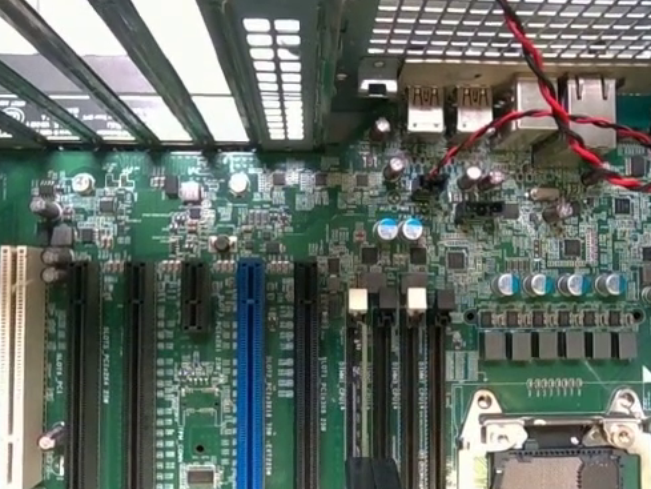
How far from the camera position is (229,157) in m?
0.20

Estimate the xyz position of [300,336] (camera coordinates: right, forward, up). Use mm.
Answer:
(-9, 190, -34)

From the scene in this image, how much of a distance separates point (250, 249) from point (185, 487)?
93 millimetres

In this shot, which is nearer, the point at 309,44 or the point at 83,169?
the point at 309,44

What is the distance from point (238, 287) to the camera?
19.1 cm

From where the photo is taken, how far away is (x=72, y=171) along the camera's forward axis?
0.20 m

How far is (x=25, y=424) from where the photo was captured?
0.587 feet

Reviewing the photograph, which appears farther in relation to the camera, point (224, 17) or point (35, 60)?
point (35, 60)

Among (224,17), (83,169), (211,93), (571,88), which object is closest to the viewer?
(224,17)

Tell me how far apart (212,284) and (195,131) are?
0.185ft

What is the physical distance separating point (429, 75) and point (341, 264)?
0.244 feet

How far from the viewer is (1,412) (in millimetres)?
178

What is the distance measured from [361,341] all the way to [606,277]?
9.7 cm

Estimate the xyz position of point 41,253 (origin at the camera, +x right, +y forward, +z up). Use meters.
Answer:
(-0.102, 0.188, -0.003)

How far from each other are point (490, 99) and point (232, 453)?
162 millimetres

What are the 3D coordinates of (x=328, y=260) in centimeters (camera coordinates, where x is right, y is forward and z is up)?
(0.1, 20.2, -0.6)

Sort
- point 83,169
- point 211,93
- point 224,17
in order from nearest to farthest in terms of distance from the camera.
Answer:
point 224,17 < point 211,93 < point 83,169

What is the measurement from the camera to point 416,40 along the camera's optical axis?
162 millimetres

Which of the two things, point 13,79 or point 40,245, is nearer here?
point 13,79

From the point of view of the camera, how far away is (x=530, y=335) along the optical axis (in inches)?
7.81

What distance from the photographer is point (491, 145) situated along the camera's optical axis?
0.21 meters

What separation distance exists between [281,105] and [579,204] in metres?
0.12

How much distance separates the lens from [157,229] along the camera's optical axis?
201mm
